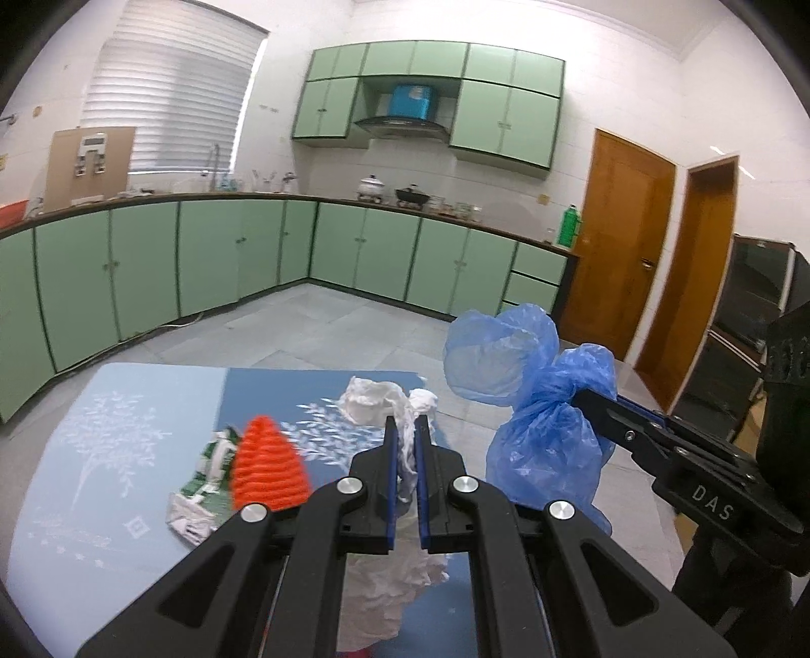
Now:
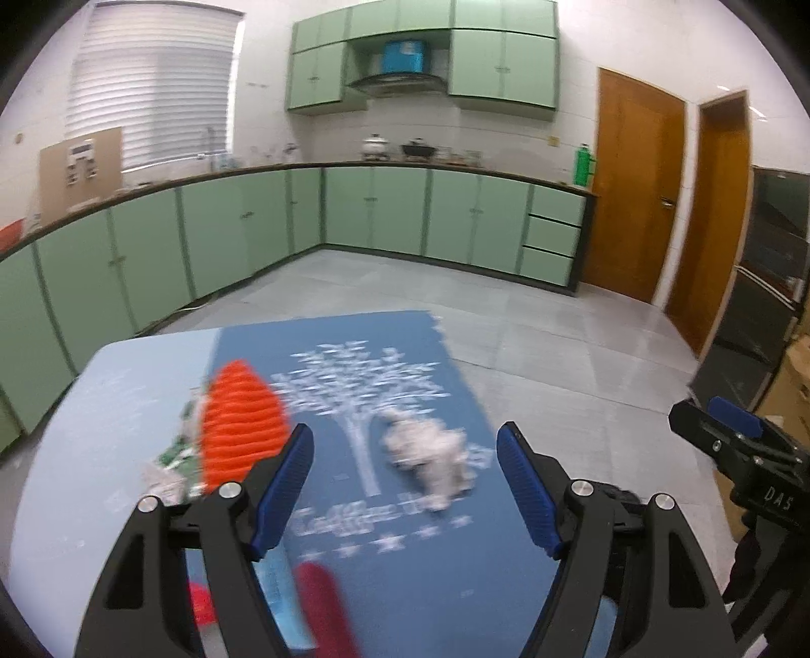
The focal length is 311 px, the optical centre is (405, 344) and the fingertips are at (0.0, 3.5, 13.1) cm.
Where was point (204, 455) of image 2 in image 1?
[233, 495]
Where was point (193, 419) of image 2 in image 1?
[214, 460]
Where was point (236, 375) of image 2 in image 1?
[265, 431]
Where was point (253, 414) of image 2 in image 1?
[281, 466]
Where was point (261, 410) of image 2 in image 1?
[287, 463]
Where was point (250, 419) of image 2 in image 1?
[278, 470]
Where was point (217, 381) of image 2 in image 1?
[246, 433]
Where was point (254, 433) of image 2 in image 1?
[282, 481]
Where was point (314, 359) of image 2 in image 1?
[318, 412]
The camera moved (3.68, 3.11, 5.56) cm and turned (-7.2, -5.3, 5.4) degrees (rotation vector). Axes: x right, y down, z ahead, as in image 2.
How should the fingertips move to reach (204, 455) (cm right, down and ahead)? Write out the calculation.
Same point in image 1: (233, 495)
Lens distortion: too large to triangulate
Depth by eye ≈ 17.4 cm
Right of the camera ≈ -14.1 cm
Down from the camera ≈ 7.8 cm
Offset = (right, down, depth) − fingertips = (-14.1, 7.8, 17.4) − (0.0, 3.5, 13.1) = (-14.1, 4.3, 4.3) cm
If I closed now, would that point be between the fingertips? no
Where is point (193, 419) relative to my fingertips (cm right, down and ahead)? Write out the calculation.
Same point in image 1: (214, 460)
Lens distortion: too large to triangulate
Depth by eye ≈ 22.9 cm
Right of the camera ≈ -19.3 cm
Down from the camera ≈ 6.9 cm
Offset = (right, down, depth) − fingertips = (-19.3, 6.9, 22.9) − (0.0, 3.5, 13.1) = (-19.3, 3.4, 9.8) cm
If I closed now, would that point be between the fingertips? no
